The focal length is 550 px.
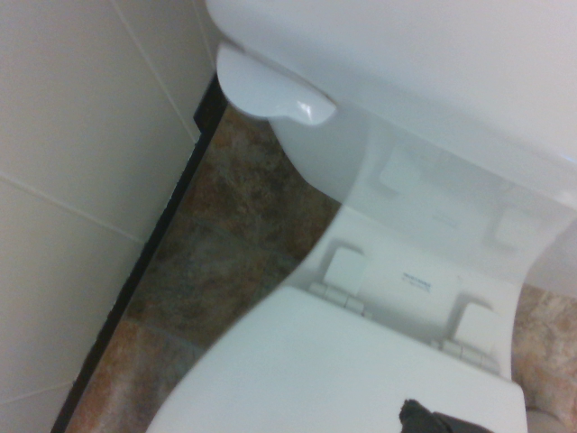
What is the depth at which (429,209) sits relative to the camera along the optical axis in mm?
423

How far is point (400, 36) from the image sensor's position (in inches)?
9.80

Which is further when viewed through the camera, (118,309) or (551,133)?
(118,309)

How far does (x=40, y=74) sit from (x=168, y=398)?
297 mm

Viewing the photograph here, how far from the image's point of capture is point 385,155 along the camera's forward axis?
1.153ft

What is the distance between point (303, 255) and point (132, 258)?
0.296 meters

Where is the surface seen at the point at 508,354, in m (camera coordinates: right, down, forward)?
(0.216, 0.142, 0.545)

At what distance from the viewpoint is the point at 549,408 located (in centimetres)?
92.0

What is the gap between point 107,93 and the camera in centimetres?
53.9

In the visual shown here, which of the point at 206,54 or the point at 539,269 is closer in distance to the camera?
the point at 539,269

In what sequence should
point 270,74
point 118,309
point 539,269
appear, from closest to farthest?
point 270,74, point 539,269, point 118,309

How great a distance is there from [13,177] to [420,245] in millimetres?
382

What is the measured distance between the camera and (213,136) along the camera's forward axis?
97.7cm

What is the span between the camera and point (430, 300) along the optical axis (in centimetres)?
56.2

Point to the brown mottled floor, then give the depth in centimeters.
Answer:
(234, 244), 96.9 centimeters

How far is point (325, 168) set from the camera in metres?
0.464

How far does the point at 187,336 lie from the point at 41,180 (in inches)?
19.78

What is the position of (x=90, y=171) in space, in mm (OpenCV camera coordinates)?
(-208, -41, 575)
